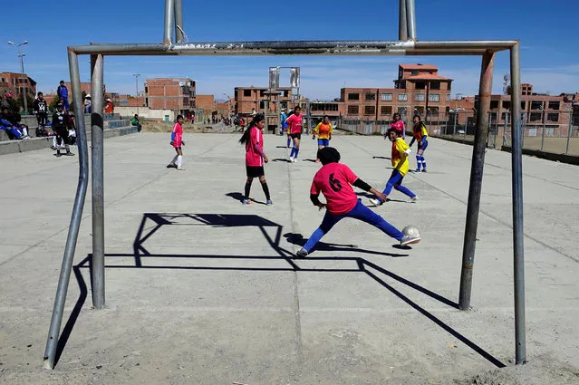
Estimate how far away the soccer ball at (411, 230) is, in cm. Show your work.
Endpoints: (402, 230), (420, 235)
Actual size: about 24.6 cm
Apparent size = sqrt((420 - 402)^2 + (235 - 230)^2) = 19 px
Focal length: about 480 px
Depth = focal length * actual size / apparent size = 480 * 24.6 / 19 = 621.5 cm
